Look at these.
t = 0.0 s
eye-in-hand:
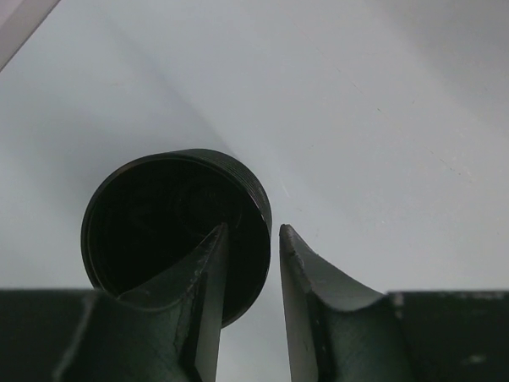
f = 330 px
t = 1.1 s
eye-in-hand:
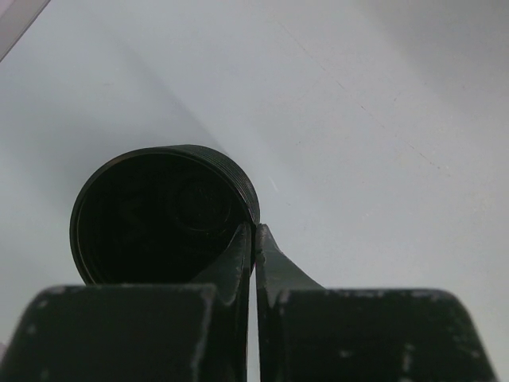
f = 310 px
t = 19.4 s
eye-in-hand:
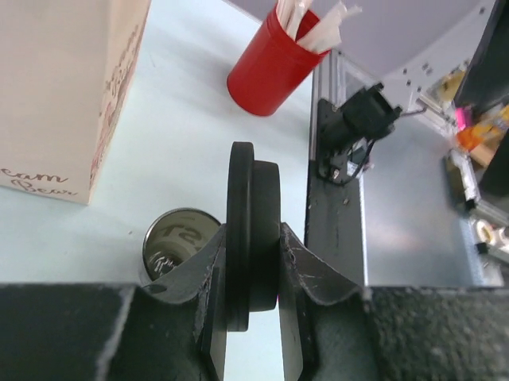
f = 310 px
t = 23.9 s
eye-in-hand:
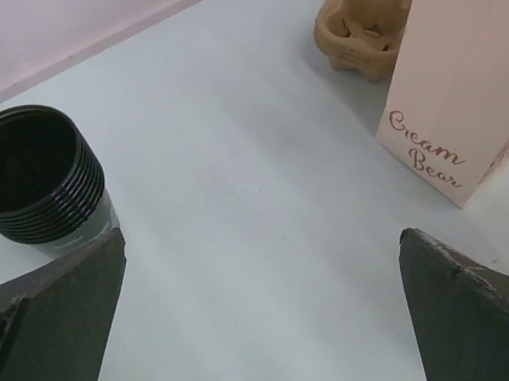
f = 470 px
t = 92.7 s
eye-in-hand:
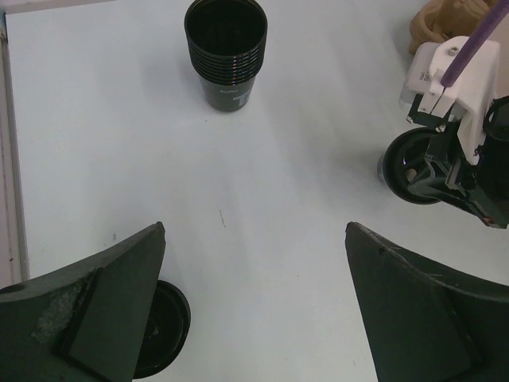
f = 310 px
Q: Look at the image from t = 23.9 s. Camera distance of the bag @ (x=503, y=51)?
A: 302mm
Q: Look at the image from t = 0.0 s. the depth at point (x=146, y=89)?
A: 282mm
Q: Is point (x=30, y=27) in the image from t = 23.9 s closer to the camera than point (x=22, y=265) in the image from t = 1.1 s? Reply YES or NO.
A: NO
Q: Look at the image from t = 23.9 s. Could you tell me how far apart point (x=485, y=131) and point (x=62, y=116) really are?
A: 312mm
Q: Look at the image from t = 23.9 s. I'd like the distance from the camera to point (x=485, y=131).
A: 356mm
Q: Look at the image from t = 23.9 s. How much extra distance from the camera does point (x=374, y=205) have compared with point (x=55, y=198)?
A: 133mm
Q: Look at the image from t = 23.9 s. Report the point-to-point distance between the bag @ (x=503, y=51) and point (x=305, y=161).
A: 215mm
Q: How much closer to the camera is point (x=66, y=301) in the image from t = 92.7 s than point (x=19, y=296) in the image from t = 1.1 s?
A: 239mm
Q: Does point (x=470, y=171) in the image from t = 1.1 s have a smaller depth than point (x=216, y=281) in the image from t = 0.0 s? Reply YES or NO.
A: NO
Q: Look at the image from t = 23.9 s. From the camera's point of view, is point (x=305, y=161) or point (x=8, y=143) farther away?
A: point (x=305, y=161)
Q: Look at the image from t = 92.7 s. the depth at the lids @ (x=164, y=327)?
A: 317mm
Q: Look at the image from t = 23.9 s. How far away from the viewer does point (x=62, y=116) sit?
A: 334mm
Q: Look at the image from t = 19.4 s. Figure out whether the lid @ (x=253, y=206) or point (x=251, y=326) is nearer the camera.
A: the lid @ (x=253, y=206)
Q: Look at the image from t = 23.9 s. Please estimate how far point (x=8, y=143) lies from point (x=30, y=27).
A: 219mm
